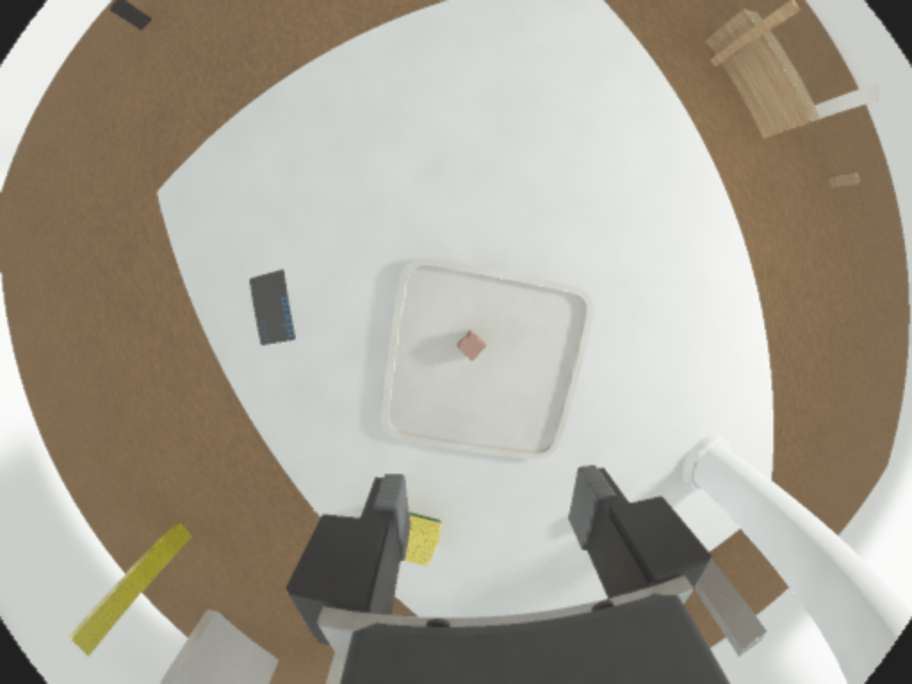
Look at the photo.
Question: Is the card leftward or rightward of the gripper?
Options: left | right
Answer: left

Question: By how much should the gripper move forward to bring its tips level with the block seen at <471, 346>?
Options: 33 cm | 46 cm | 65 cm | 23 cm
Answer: 23 cm

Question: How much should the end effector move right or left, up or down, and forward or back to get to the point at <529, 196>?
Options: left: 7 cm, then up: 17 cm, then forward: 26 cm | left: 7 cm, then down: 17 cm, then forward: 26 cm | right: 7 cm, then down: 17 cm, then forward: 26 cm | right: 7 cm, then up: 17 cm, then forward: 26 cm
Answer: right: 7 cm, then up: 17 cm, then forward: 26 cm

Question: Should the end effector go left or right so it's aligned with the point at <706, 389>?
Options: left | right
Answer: right

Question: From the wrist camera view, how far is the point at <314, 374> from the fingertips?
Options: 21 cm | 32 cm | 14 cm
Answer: 32 cm

